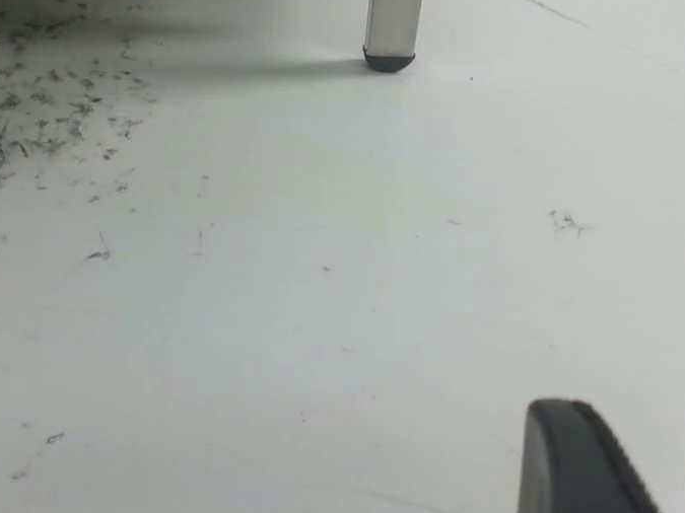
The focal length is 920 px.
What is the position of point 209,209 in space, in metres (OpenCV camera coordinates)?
(-0.044, -0.016, 0.305)

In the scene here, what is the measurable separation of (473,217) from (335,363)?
77 millimetres

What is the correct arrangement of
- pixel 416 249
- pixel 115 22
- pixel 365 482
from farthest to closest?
pixel 115 22
pixel 416 249
pixel 365 482

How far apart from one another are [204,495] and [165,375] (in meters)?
0.040

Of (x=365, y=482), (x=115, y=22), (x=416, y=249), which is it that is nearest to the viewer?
(x=365, y=482)

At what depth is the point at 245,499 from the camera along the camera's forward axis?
23.4 cm

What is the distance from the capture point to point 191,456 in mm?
242

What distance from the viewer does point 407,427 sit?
251 millimetres

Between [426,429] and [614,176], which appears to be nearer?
[426,429]

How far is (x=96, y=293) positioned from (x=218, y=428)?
6.3 cm

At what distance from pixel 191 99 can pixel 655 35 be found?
7.57 inches

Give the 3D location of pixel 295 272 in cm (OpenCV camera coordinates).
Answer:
(-1.5, 0.5, 28.9)

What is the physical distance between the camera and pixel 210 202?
0.307 metres

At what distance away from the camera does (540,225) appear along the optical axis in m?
0.307

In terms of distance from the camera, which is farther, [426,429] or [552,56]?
[552,56]

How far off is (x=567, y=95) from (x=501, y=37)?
0.042 meters

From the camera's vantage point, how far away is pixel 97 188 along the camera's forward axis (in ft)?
1.013

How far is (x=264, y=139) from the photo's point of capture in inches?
13.02

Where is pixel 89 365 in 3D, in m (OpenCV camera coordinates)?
(-0.072, 0.031, 0.260)

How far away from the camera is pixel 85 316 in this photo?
0.894 feet

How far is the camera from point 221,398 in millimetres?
255

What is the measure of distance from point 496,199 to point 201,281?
0.343 ft
